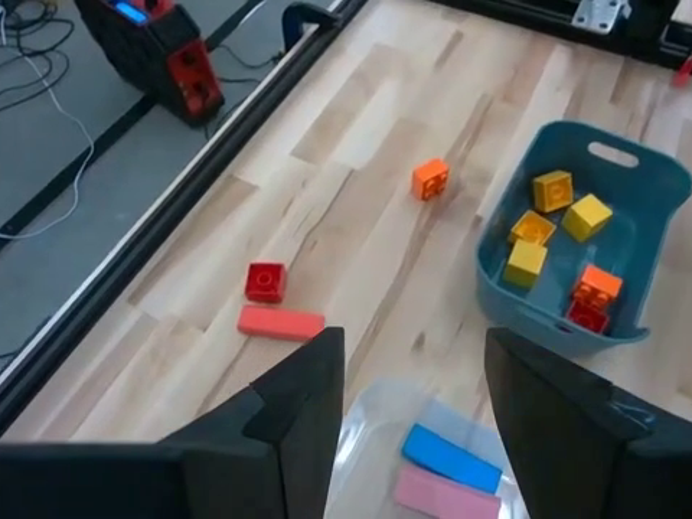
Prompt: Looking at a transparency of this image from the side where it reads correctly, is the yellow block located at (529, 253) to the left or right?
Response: right

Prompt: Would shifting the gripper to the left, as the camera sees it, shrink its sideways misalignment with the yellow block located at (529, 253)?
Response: no

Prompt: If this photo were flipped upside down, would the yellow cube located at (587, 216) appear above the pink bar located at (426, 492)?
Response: no

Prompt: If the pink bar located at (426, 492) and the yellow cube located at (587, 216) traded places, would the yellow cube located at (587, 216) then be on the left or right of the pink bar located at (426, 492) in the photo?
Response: left

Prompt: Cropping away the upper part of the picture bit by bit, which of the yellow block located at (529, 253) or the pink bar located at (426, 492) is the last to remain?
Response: the pink bar

